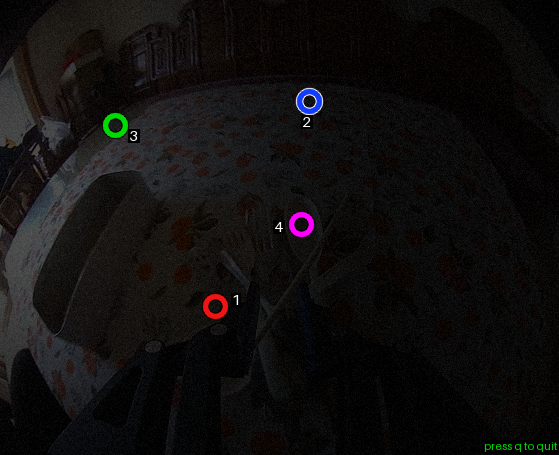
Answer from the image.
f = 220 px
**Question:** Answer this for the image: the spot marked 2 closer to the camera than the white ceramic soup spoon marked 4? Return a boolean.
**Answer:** False

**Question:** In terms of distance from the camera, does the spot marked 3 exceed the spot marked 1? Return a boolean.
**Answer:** True

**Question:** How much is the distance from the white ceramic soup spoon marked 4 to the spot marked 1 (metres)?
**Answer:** 0.102 m.

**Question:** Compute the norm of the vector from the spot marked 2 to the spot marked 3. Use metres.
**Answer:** 0.729 m.

